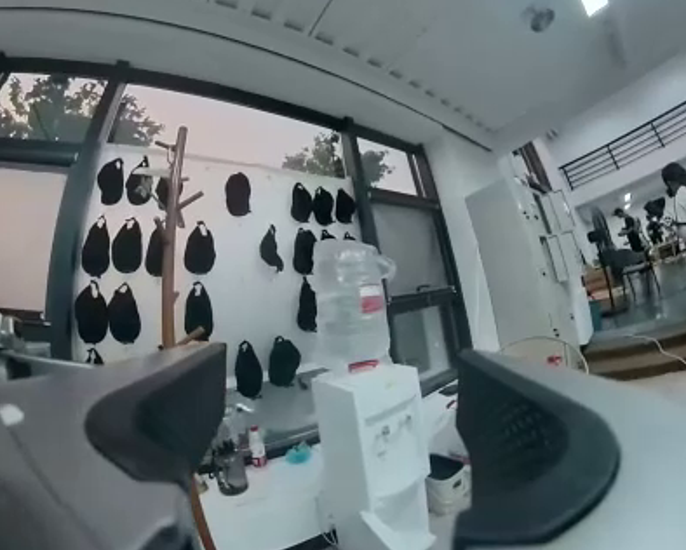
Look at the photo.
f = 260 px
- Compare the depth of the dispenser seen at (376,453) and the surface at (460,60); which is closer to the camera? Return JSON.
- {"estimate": "dispenser seen at (376,453)"}
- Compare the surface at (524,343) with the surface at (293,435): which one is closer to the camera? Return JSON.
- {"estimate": "surface at (293,435)"}
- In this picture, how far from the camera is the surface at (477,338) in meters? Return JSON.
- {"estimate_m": 2.06}
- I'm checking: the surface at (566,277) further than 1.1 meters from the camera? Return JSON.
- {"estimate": true}
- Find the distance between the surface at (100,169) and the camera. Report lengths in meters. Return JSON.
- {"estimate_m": 0.95}
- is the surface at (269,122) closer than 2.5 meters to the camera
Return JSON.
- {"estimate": true}
